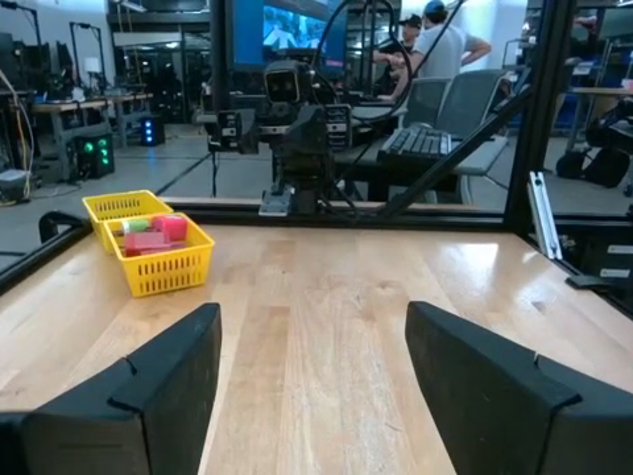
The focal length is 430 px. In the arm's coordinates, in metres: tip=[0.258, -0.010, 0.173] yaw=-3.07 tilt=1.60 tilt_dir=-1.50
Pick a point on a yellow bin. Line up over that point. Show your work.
Yellow bin: at (161, 272)
Spot straight below the gripper: below the picture
Error right in the picture ≈ -0.139 m
Error up in the picture ≈ 0.360 m
Picture right, in the arm's axes = (cos(yaw), sin(yaw)) = (cos(-3.07), sin(-3.07)) = (-0.997, -0.072)
Picture up, in the arm's axes = (-sin(yaw), cos(yaw)) = (0.072, -0.997)
Move = error right × picture right + error up × picture up = -0.139 × (-0.997, -0.072) + 0.360 × (0.072, -0.997) = (0.165, -0.349) m
Goal = tip + move = (0.258, -0.010) + (0.165, -0.349) = (0.423, -0.359) m
Length of the move = √(0.165² + (-0.349)²) = 0.386 m
Already lined up (within 0.02 m)? 0.386 ≥ 0.02, so no
